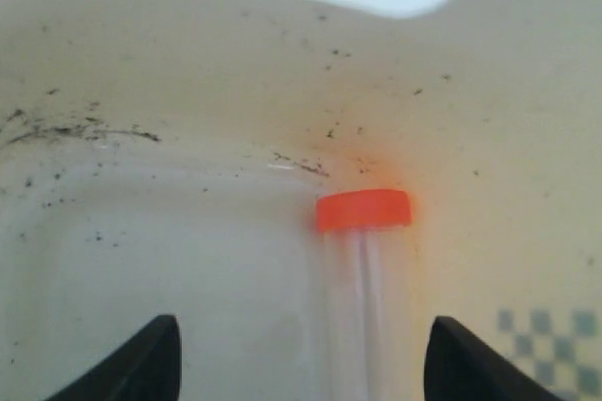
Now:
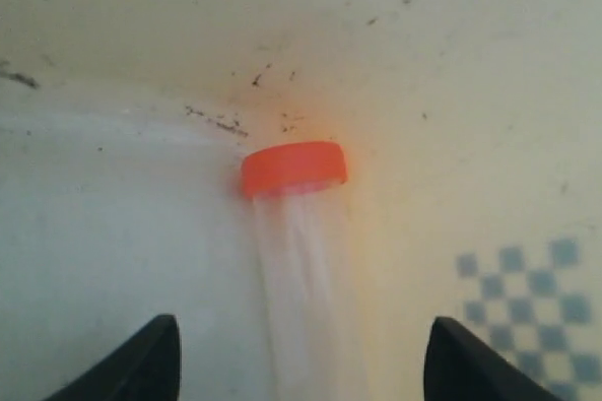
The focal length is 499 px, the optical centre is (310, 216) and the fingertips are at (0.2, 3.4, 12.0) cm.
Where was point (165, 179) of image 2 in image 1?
[256, 214]
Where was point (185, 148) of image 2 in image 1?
[275, 189]
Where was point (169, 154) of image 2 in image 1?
[261, 194]
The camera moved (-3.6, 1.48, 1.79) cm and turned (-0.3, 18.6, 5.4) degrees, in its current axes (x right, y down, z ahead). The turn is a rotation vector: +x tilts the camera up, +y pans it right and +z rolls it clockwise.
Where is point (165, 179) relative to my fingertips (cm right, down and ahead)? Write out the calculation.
In image 1: (256, 214)
Lens distortion: small
With the camera's turn undone = (256, 214) rotated by (0.3, -18.6, -5.4) degrees = (80, 225)
Disparity in x = 80 − 165 = -85 px
Pixels from centre = 80 − 310 = -230 px
Depth = (focal length × move right − pixels from centre × move ahead) ÷ disparity = (499 × (-3.6) − (-230) × 1.79) ÷ (-85) = (-1796.4 − (-411.7)) ÷ (-85) = -1384.7 ÷ (-85) = 16.3 cm
Right of the camera = (x − centre x) × depth ÷ focal length = (165 − 310) × 16.3 ÷ 499 = -4.7 cm
Down from the camera = (y − centre y) × depth ÷ focal length = (179 − 216) × 16.3 ÷ 499 = -1.2 cm
From the fingertips = (right, down, depth) − fingertips = (-4.7, -1.2, 16.3) − (0.2, 3.4, 12.0) = (-4.9, -4.6, 4.3) cm
Would the fingertips close on that exact spot? no
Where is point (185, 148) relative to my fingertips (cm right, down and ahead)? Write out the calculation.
In image 1: (275, 189)
Lens distortion: small
With the camera's turn undone = (275, 189) rotated by (0.3, -18.6, -5.4) degrees = (100, 196)
Disparity in x = 100 − 185 = -85 px
Pixels from centre = 100 − 310 = -210 px
Depth = (focal length × move right − pixels from centre × move ahead) ÷ disparity = (499 × (-3.6) − (-210) × 1.79) ÷ (-85) = (-1796.4 − (-375.9)) ÷ (-85) = -1420.5 ÷ (-85) = 16.7 cm
Right of the camera = (x − centre x) × depth ÷ focal length = (185 − 310) × 16.7 ÷ 499 = -4.2 cm
Down from the camera = (y − centre y) × depth ÷ focal length = (148 − 216) × 16.7 ÷ 499 = -2.3 cm
From the fingertips = (right, down, depth) − fingertips = (-4.2, -2.3, 16.7) − (0.2, 3.4, 12.0) = (-4.4, -5.7, 4.7) cm
Would the fingertips close on that exact spot? no
